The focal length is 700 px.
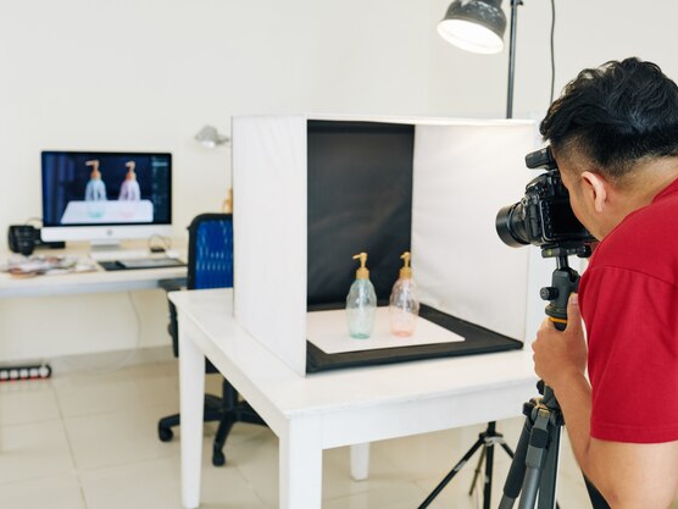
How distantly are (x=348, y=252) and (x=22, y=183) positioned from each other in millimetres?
2148

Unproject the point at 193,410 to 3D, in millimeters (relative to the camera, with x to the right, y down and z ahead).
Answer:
(-463, 496, 2238)

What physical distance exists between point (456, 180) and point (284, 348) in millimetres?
728

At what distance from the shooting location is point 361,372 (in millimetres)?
1557

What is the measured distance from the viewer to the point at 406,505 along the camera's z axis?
7.87ft

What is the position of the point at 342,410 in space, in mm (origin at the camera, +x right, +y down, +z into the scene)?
(6, 306, 1379)

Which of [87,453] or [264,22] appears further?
[264,22]

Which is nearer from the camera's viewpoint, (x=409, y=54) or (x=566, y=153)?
(x=566, y=153)

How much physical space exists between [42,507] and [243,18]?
263 cm

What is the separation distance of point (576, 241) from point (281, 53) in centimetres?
302

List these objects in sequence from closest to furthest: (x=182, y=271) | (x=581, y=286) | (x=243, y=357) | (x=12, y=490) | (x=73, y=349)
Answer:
1. (x=581, y=286)
2. (x=243, y=357)
3. (x=12, y=490)
4. (x=182, y=271)
5. (x=73, y=349)

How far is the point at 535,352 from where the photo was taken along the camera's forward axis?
1.20 meters

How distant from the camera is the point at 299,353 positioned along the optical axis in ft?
4.97

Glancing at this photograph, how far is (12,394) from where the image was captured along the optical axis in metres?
3.36

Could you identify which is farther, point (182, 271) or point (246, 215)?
point (182, 271)

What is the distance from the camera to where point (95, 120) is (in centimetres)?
359

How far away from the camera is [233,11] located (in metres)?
3.80

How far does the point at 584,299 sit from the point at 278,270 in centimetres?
81

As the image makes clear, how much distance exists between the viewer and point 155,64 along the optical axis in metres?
3.67

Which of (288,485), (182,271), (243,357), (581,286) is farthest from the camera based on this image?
(182,271)

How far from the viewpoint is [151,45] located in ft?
12.0

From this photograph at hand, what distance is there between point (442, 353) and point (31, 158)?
8.74ft

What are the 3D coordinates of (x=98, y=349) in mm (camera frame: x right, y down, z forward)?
(-1306, 516, 3819)
